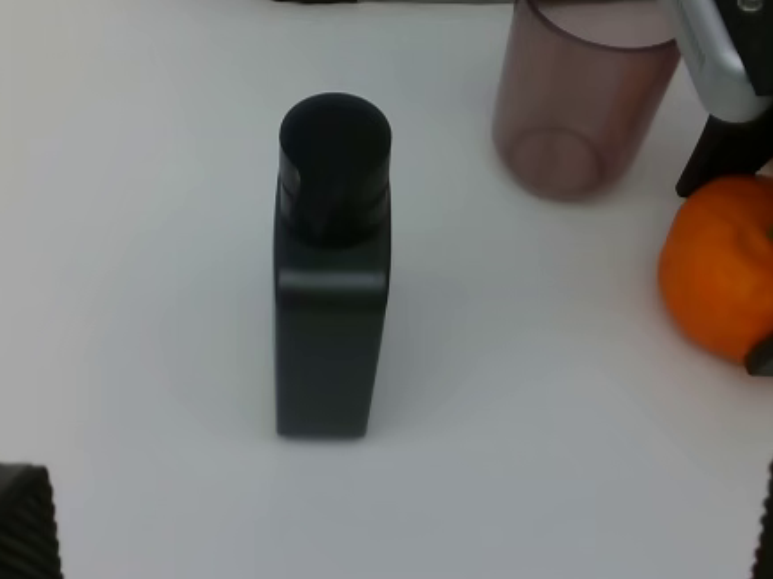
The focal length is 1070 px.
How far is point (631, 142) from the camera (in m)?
0.44
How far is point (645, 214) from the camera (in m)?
0.47
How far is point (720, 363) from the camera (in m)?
0.43
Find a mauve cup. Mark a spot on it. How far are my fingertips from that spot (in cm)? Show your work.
Where the fingertips would meet: at (407, 492), depth ≈ 12.4 cm
Mauve cup: at (581, 84), depth ≈ 39.9 cm
Forward = object depth - fingertip depth = 39.9 - 12.4 = 27.5 cm
Right of the fingertips ≈ 7.2 cm
Down from the fingertips ≈ -8.4 cm
Total distance = √(forward² + right² + down²) = √(27.5² + 7.2² + (-8.4)²) = 29.6 cm
